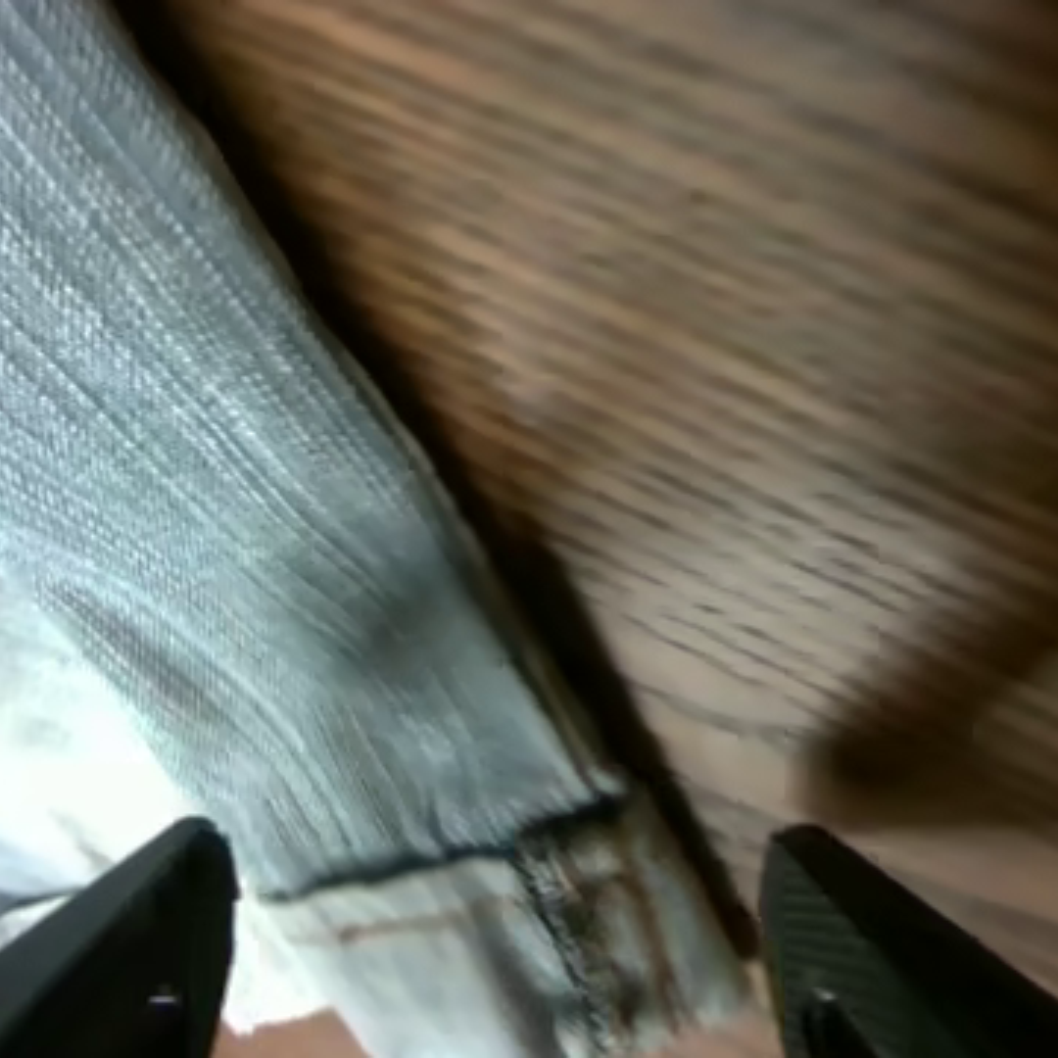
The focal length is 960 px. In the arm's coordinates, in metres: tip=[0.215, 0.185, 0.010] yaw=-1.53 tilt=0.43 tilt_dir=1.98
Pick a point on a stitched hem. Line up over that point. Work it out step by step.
Stitched hem: at (442, 839)
Where the gripper would land: (540, 781)
Error right in the picture ~ -0.011 m
Error up in the picture ~ -0.013 m
Picture right, in the arm's axes = (cos(yaw), sin(yaw)) = (cos(-1.53), sin(-1.53)) = (0.041, -0.999)
Picture up, in the arm's axes = (-sin(yaw), cos(yaw)) = (0.999, 0.041)
Move = error right * picture right + error up * picture up = -0.011 * (0.041, -0.999) + (-0.013) * (0.999, 0.041) = (-0.013, 0.010) m
Goal = tip + move = (0.215, 0.185) + (-0.013, 0.010) = (0.202, 0.195) m
Distance to move = sqrt((-0.013)**2 + 0.010**2) = 0.016 m
Lined up before the move (within 0.02 m)? 0.016 < 0.02, so yes
